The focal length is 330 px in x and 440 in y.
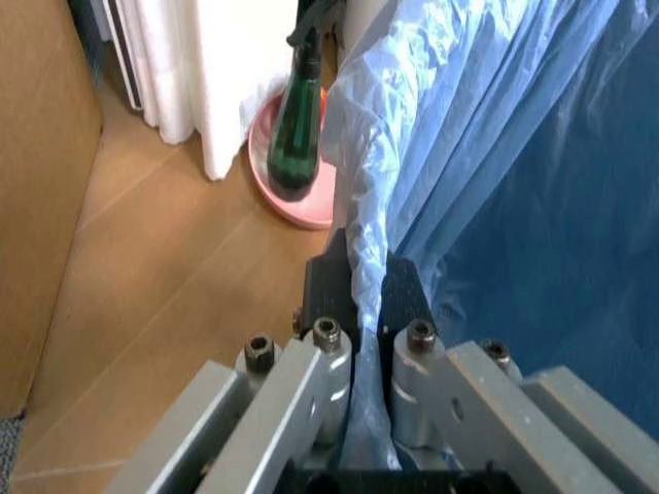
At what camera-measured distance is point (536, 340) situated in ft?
0.784

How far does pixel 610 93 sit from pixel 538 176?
4.7 centimetres

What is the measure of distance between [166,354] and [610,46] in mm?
444

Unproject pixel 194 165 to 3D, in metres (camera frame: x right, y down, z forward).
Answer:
(-0.202, -0.095, 0.507)

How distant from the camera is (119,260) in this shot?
1.418 feet

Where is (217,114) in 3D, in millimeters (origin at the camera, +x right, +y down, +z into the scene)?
(-142, -131, 435)

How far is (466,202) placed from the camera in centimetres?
21.6

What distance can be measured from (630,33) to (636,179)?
0.058 m

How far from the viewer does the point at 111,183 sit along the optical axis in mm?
467

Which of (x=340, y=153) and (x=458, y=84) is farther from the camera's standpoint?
(x=458, y=84)

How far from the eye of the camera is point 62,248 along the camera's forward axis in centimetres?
39.7

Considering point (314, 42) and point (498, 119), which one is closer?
point (498, 119)

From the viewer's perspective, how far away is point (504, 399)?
68mm

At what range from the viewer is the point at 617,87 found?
0.556ft

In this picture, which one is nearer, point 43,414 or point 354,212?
point 354,212

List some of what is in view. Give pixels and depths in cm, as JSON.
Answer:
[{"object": "green bottle", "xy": [297, 122], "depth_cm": 43.9}, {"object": "blue bag", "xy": [494, 166], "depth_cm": 20.3}]

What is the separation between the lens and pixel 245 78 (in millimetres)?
460

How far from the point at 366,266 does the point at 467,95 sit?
10.6 centimetres
